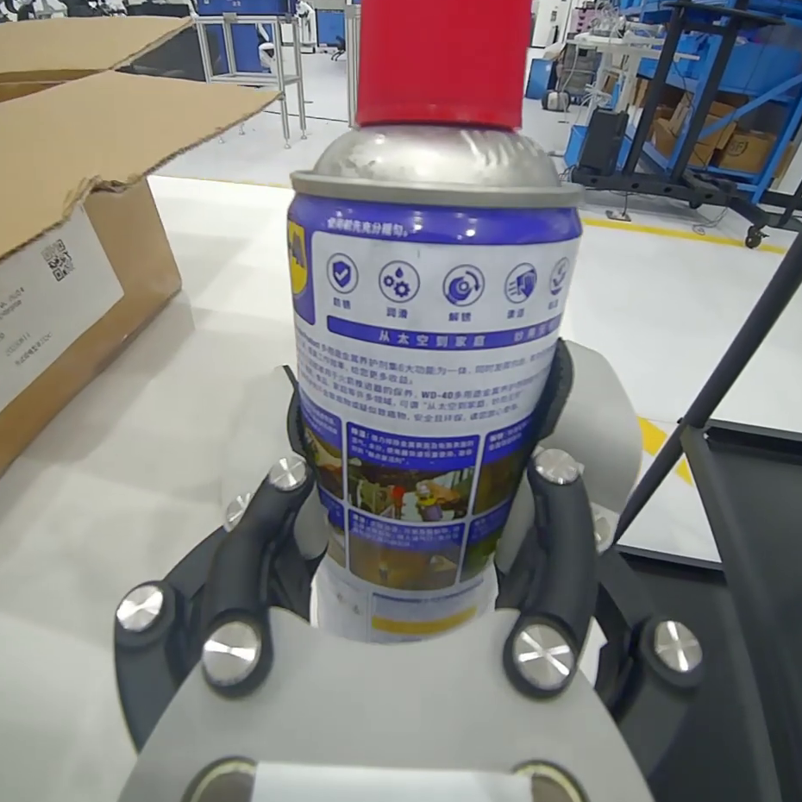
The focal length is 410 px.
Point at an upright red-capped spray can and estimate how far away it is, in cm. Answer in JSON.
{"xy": [435, 293], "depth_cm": 6.8}
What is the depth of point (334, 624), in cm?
11.9
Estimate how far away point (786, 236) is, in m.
2.111
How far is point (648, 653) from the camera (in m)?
0.064
